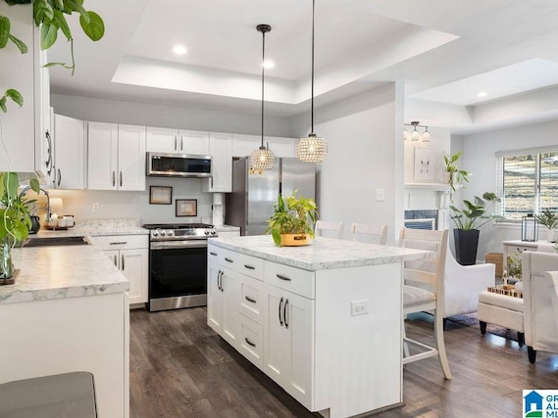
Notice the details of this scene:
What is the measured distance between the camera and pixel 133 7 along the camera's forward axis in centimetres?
269

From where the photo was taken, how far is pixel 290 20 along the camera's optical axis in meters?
3.41

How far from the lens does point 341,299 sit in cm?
230

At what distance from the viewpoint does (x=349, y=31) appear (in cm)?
368

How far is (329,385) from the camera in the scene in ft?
7.44

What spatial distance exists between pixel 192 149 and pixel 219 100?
27.2 inches

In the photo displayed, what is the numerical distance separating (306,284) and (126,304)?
988mm

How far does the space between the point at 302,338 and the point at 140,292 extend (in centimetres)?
294

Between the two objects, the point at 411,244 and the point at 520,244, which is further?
the point at 520,244

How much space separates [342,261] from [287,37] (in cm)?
242

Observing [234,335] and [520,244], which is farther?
[520,244]

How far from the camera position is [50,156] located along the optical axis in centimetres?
317

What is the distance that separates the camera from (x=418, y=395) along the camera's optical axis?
2.63 m

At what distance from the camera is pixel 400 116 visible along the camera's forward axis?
4.28m

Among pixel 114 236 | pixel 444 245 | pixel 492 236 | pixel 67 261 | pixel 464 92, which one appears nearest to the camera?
pixel 67 261

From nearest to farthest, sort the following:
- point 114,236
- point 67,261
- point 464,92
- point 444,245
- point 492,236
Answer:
1. point 67,261
2. point 444,245
3. point 114,236
4. point 464,92
5. point 492,236

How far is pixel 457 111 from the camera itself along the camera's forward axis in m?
6.74

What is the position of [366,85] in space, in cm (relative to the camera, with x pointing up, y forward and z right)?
(134, 443, 95)

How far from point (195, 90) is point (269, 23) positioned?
1.54 meters

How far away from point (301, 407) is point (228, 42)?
10.6 ft

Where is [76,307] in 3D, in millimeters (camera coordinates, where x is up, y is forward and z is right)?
(-371, 1540, -756)

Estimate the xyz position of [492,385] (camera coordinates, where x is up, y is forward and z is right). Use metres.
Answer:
(-1.20, 2.76, 1.45)
